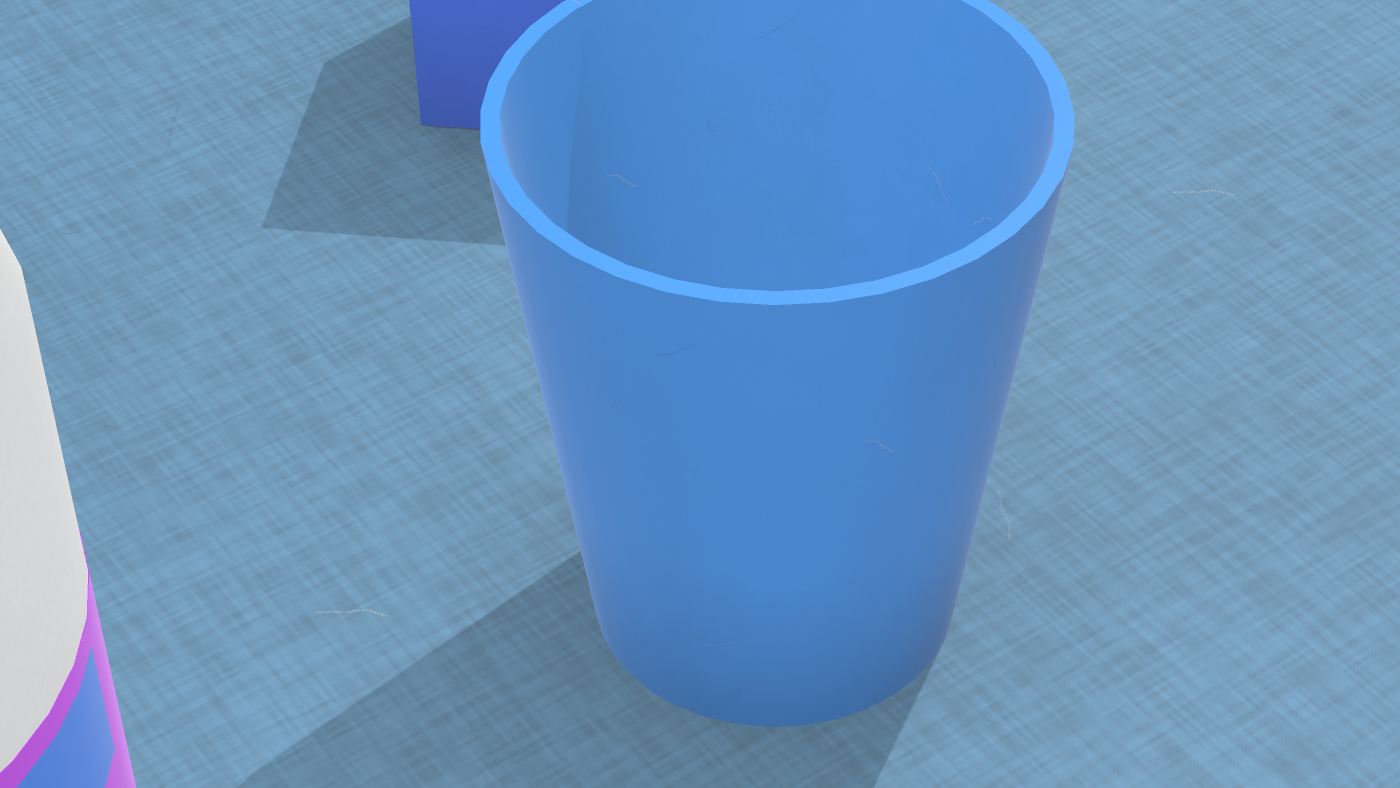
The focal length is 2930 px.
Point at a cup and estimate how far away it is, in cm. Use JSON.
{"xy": [776, 415], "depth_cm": 42.6}
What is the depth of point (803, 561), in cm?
45.3
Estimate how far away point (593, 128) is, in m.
0.475
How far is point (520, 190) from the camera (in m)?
0.428
